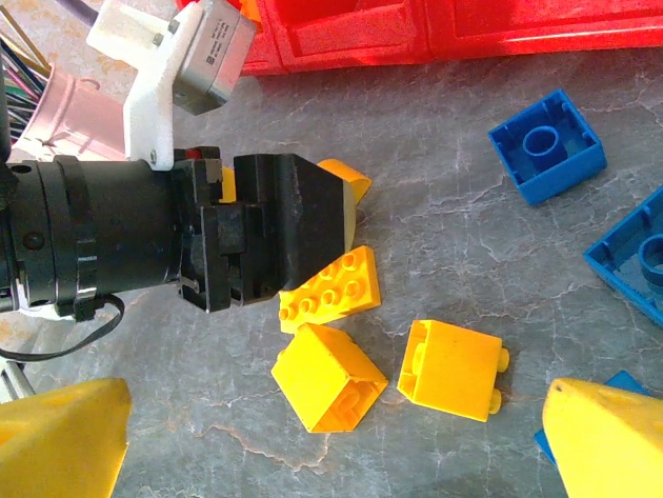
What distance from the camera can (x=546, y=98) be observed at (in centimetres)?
16.2

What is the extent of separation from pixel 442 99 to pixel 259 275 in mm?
141

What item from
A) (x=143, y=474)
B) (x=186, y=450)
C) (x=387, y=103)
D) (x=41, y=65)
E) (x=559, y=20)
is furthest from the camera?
(x=41, y=65)

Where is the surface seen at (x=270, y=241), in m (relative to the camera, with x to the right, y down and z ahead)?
(-0.026, -0.003, 0.176)

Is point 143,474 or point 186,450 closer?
point 186,450

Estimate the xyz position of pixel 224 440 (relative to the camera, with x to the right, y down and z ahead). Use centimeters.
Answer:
(-6.6, 11.8, 25.4)

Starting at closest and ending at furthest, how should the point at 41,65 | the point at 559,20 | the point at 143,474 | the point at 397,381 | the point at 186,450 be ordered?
the point at 559,20 < the point at 397,381 < the point at 186,450 < the point at 143,474 < the point at 41,65

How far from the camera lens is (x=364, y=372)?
0.19 meters

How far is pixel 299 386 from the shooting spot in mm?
188

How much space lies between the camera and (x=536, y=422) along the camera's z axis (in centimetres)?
15.2

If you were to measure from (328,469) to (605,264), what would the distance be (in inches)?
6.04

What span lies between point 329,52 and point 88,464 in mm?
239

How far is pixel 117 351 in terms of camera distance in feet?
1.25

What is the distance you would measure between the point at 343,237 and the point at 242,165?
58 mm

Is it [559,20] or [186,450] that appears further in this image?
[186,450]

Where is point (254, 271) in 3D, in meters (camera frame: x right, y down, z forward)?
(-0.032, 0.009, 0.172)

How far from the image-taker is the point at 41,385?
1.543 feet

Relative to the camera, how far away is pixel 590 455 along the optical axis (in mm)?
78

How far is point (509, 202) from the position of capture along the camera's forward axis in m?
0.18

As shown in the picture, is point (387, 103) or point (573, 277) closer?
point (573, 277)

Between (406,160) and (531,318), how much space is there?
0.356 ft

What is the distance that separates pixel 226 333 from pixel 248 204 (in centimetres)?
14.6

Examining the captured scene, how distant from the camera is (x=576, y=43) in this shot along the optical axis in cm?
15.5
